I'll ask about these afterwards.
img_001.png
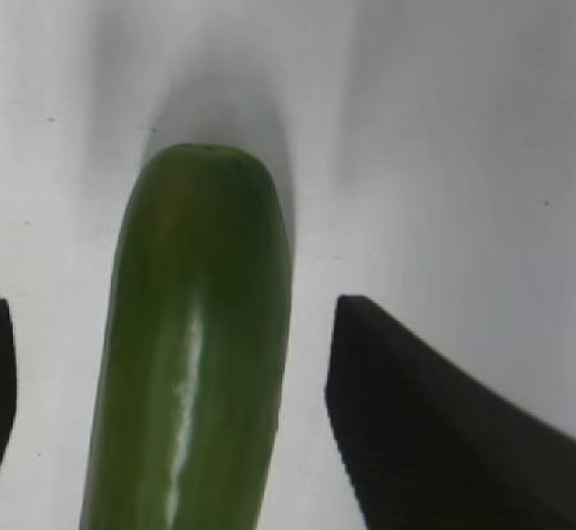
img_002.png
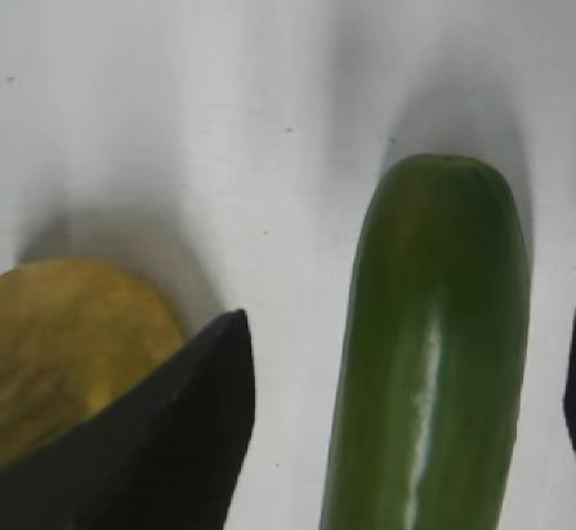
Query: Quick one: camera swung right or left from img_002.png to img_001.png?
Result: right
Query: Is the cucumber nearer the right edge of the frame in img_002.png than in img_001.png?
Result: yes
